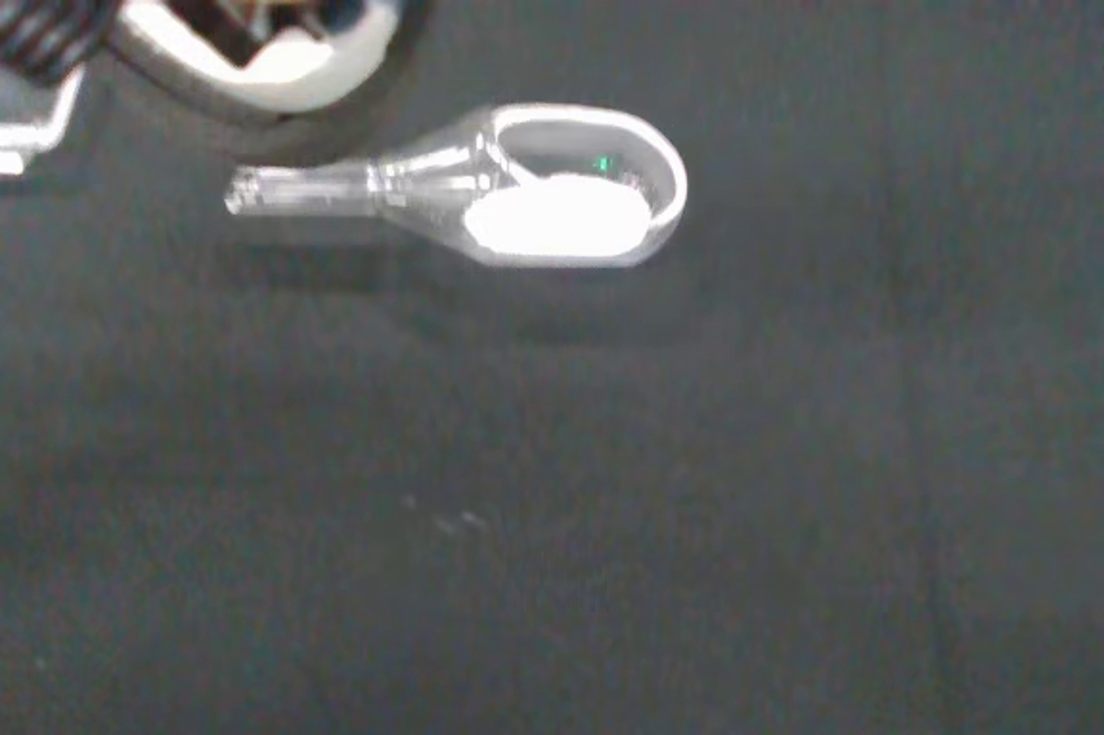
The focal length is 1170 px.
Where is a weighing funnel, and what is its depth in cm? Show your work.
Location: (519, 192)
Edge pixels: (228, 185), (685, 185)
Span in pixels = 685 - 228 = 457 px
True span ≈ 11.4 cm
Depth = focal length × true span / span in pixels = 1170 × 11.4 / 457 = 29.2 cm
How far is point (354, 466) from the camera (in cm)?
25.7
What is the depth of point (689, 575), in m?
0.246
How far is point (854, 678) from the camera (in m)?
0.237
